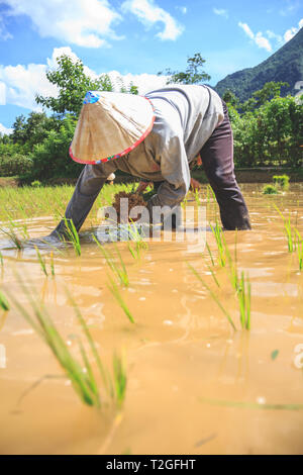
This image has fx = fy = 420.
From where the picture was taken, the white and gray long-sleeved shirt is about 180cm away.
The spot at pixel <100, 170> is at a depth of 193cm.
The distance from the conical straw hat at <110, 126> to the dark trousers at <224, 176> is 71cm.
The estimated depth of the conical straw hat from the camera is 170cm.
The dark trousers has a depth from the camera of 215cm.
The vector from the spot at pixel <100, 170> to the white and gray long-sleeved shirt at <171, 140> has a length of 36cm.
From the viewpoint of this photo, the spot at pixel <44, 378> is 94cm away.
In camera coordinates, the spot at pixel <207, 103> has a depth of 212cm.
